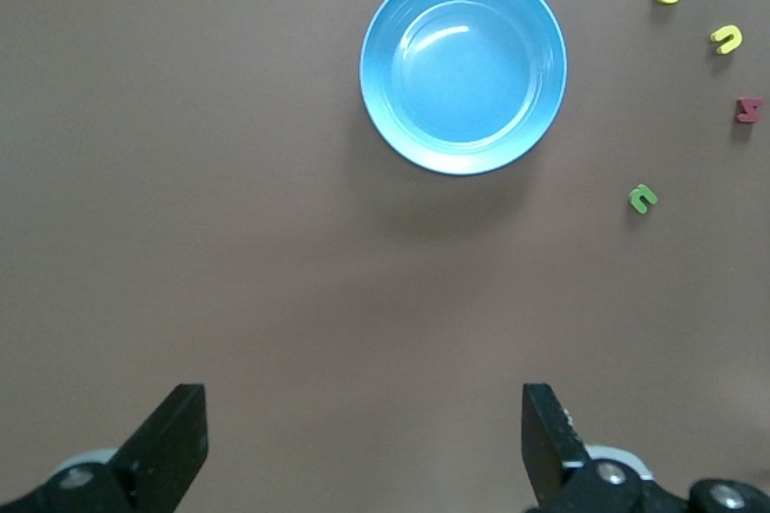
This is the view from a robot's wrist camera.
(1) If the end effector should aim straight at the blue plate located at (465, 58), what in-plane move is needed?
[A] left by 7.4 cm, down by 16.1 cm [B] right by 7.4 cm, up by 16.1 cm [C] left by 7.4 cm, up by 16.1 cm [D] right by 7.4 cm, down by 16.1 cm
Solution: B
(2) How far does the hand have to reach forward to get level with the blue plate?
[A] 37.5 cm [B] 19.4 cm
Solution: A
